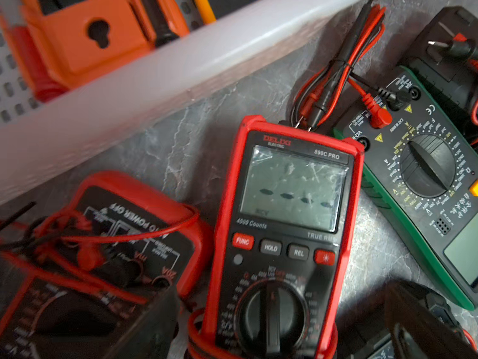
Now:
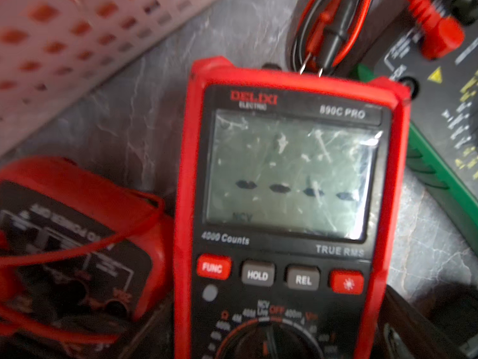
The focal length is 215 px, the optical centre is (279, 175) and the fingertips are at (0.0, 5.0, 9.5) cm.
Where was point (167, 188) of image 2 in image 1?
[194, 200]
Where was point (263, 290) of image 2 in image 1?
[272, 259]
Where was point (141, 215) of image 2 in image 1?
[187, 215]
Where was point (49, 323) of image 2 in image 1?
[121, 288]
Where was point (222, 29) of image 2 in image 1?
[244, 94]
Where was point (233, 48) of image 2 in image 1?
[251, 106]
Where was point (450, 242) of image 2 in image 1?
[396, 248]
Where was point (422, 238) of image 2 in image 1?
[377, 245]
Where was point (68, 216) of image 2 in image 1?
[137, 213]
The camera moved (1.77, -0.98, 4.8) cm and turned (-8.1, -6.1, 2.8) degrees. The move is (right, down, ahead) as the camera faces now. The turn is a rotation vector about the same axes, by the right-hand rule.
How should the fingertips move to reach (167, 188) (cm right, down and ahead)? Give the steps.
Match in image 1: (194, 200)
Lens distortion: small
Corrected for the turn = (194, 200) rotated by (8.1, 6.1, -2.8) degrees = (221, 173)
Parallax in x = 221 - 167 = 54 px
Pixels from centre = 221 - 279 = -58 px
Depth = (focal length * move right - pixels from centre * move ahead) / parallax = (215 * 1.77 - (-58) * 4.8) / 54 = (380.55 - (-278.4)) / 54 = 658.95 / 54 = 12.2 cm
Right of the camera = (x - centre x) * depth / focal length = (167 - 279) * 12.2 / 215 = -6.4 cm
Down from the camera = (y - centre y) * depth / focal length = (188 - 175) * 12.2 / 215 = 0.7 cm
From the fingertips = (right, down, depth) - fingertips = (-6.4, 0.7, 12.2) - (0.0, 5.0, 9.5) = (-6.4, -4.3, 2.7) cm
Between the fingers? no
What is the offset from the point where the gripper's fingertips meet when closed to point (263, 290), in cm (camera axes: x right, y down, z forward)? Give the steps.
Match in image 1: (272, 259)
Lens distortion: small
Corrected for the turn = (272, 259) rotated by (8.1, 6.1, -2.8) degrees = (298, 225)
Parallax in y = 225 - 290 = -65 px
Pixels from centre = 225 - 175 = 50 px
Depth = (focal length * move down - pixels from centre * move ahead) / parallax = (215 * (-0.98) - 50 * 4.8) / (-65) = (-210.7 - 240) / (-65) = -450.7 / (-65) = 6.9 cm
Right of the camera ~ -0.5 cm
Down from the camera ~ 3.5 cm
From the fingertips = (right, down, depth) - fingertips = (-0.5, 3.5, 6.9) - (0.0, 5.0, 9.5) = (-0.5, -1.5, -2.6) cm
Between the fingers? no
